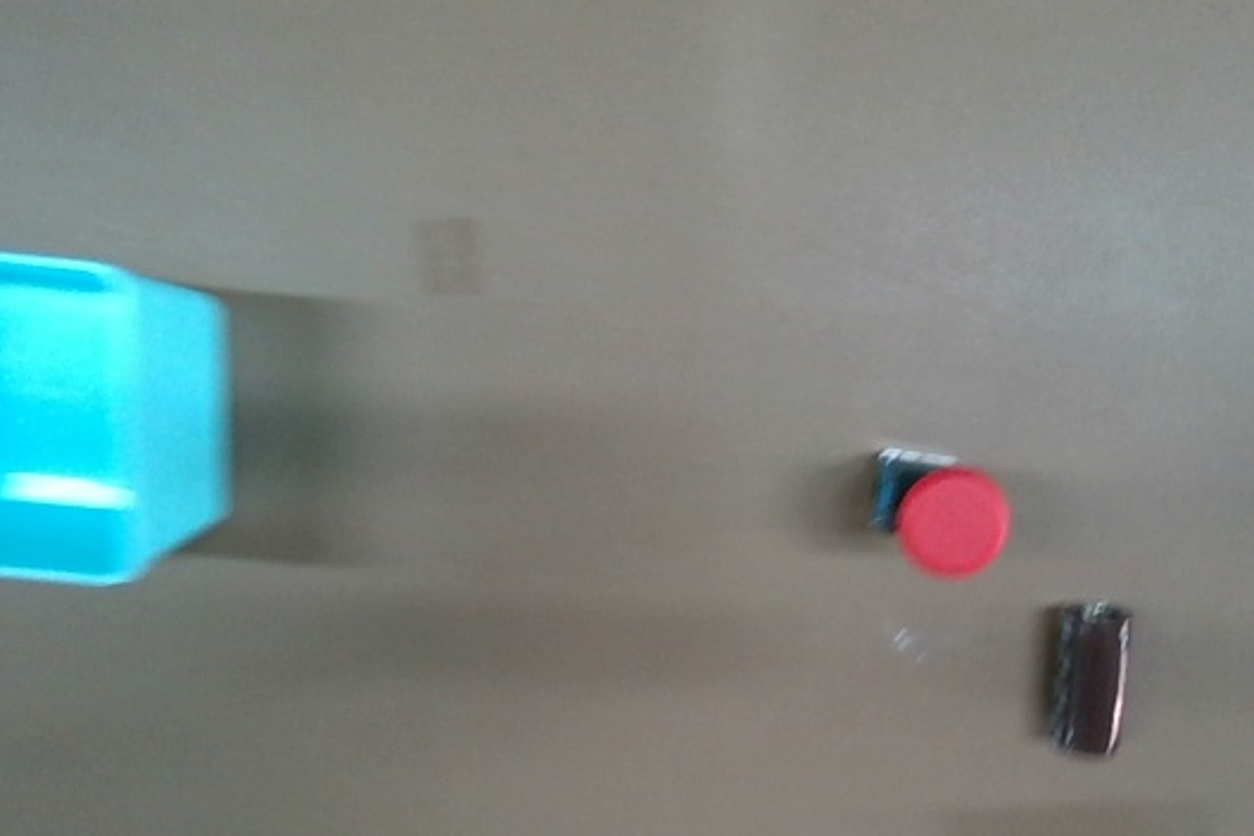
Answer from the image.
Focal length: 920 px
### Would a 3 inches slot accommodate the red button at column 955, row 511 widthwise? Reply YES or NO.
YES

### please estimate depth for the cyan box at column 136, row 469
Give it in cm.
31.4 centimetres

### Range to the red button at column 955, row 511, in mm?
315 millimetres

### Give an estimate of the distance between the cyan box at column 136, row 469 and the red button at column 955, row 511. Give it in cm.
28.2 centimetres

